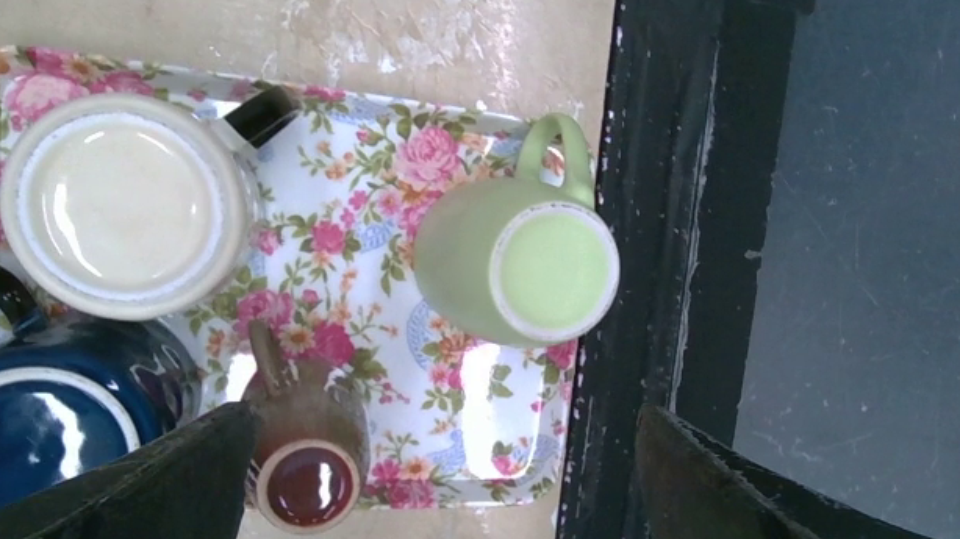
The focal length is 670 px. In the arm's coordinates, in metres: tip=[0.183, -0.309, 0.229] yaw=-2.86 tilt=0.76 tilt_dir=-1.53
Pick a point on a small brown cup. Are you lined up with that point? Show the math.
Small brown cup: at (311, 450)
Going straight down, the gripper lands at: (369, 312)
Gap right in the image ≈ -0.030 m
Gap up in the image ≈ -0.046 m
Image right, in the arm's axes = (cos(yaw), sin(yaw)) = (cos(-2.86), sin(-2.86)) = (-0.961, -0.278)
Image up, in the arm's axes = (-sin(yaw), cos(yaw)) = (0.278, -0.961)
Move = gap right · image right + gap up · image up = -0.030 · (-0.961, -0.278) + (-0.046) · (0.278, -0.961) = (0.016, 0.053) m
New position = tip + move = (0.183, -0.309) + (0.016, 0.053) = (0.199, -0.256) m
Length of the move = √(0.016² + 0.053²) = 0.055 m
Lined up (within 0.02 m)? 0.055 ≥ 0.02, so no
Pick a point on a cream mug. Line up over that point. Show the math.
Cream mug: at (132, 210)
Going straight down, the gripper lands at: (369, 312)
Gap right in the image ≈ -0.092 m
Gap up in the image ≈ 0.049 m
Image right, in the arm's axes = (cos(yaw), sin(yaw)) = (cos(-2.86), sin(-2.86)) = (-0.961, -0.278)
Image up, in the arm's axes = (-sin(yaw), cos(yaw)) = (0.278, -0.961)
Move = gap right · image right + gap up · image up = -0.092 · (-0.961, -0.278) + 0.049 · (0.278, -0.961) = (0.102, -0.022) m
New position = tip + move = (0.183, -0.309) + (0.102, -0.022) = (0.285, -0.331) m
Length of the move = √(0.102² + (-0.022)²) = 0.104 m
Lined up to begin with (within 0.02 m)? 0.104 ≥ 0.02, so no
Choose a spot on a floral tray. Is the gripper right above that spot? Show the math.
Floral tray: at (371, 153)
Going straight down, the gripper lands at: (369, 312)
Gap right in the image ≈ 0.002 m
Gap up in the image ≈ 0.082 m
Image right, in the arm's axes = (cos(yaw), sin(yaw)) = (cos(-2.86), sin(-2.86)) = (-0.961, -0.278)
Image up, in the arm's axes = (-sin(yaw), cos(yaw)) = (0.278, -0.961)
Move = gap right · image right + gap up · image up = 0.002 · (-0.961, -0.278) + 0.082 · (0.278, -0.961) = (0.021, -0.079) m
New position = tip + move = (0.183, -0.309) + (0.021, -0.079) = (0.204, -0.388) m
Length of the move = √(0.021² + (-0.079)²) = 0.082 m
Lined up (within 0.02 m)? 0.082 ≥ 0.02, so no
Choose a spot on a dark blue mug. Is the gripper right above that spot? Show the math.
Dark blue mug: at (53, 400)
Going straight down, the gripper lands at: (369, 312)
Gap right in the image ≈ -0.120 m
Gap up in the image ≈ -0.020 m
Image right, in the arm's axes = (cos(yaw), sin(yaw)) = (cos(-2.86), sin(-2.86)) = (-0.961, -0.278)
Image up, in the arm's axes = (-sin(yaw), cos(yaw)) = (0.278, -0.961)
Move = gap right · image right + gap up · image up = -0.120 · (-0.961, -0.278) + (-0.020) · (0.278, -0.961) = (0.110, 0.053) m
New position = tip + move = (0.183, -0.309) + (0.110, 0.053) = (0.293, -0.256) m
Length of the move = √(0.110² + 0.053²) = 0.122 m
Lined up (within 0.02 m)? 0.122 ≥ 0.02, so no
